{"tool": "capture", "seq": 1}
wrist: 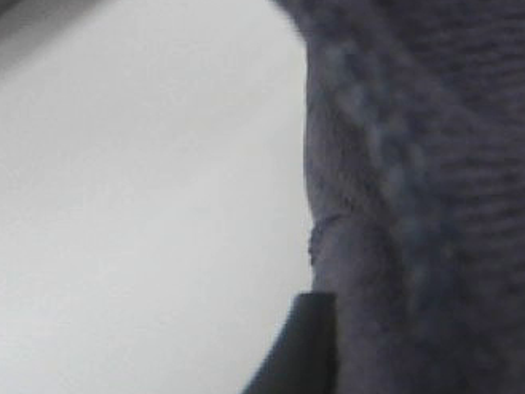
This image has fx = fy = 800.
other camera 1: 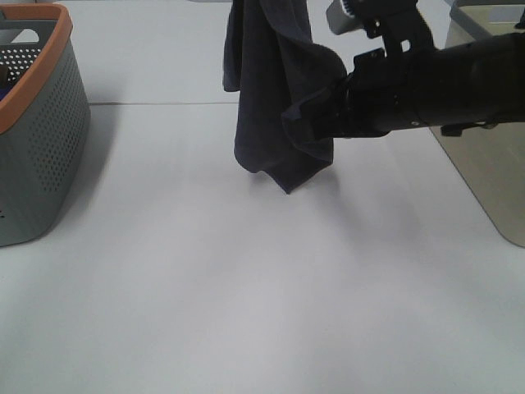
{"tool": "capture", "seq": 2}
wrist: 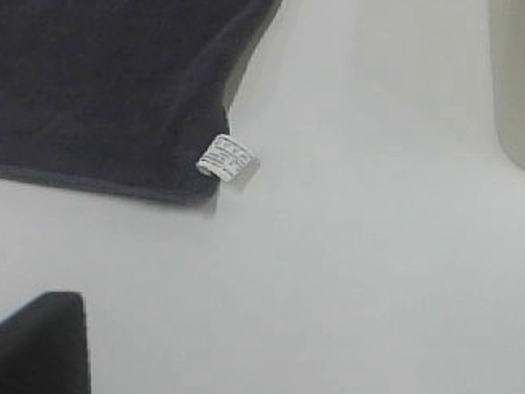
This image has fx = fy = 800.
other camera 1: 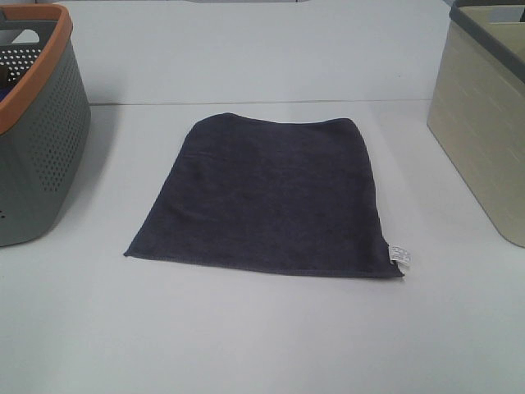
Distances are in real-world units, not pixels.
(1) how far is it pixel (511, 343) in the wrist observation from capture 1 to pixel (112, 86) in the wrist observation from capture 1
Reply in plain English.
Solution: Looks like 30.5 centimeters.
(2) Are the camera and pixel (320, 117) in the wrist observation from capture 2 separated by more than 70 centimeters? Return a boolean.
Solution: false
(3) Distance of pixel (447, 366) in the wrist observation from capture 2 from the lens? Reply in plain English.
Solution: It's roughly 36.5 centimeters from the lens.
